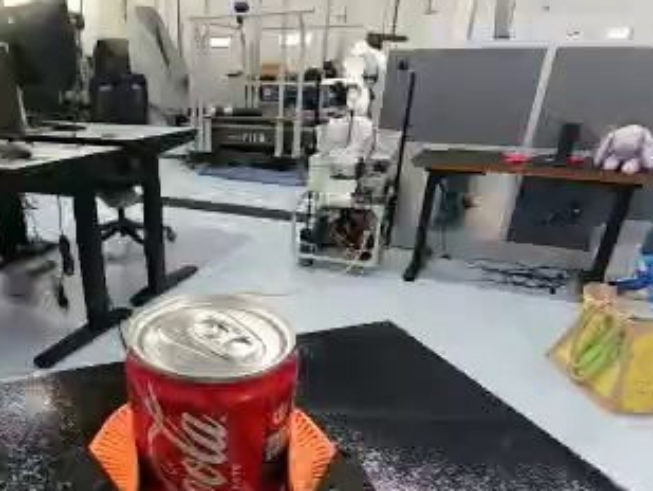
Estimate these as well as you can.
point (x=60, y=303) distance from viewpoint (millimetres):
2368
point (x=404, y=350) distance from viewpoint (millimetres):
504
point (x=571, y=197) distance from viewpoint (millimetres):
3299
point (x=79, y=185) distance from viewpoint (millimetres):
1720
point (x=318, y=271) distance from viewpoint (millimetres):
3061
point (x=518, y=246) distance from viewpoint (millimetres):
3465
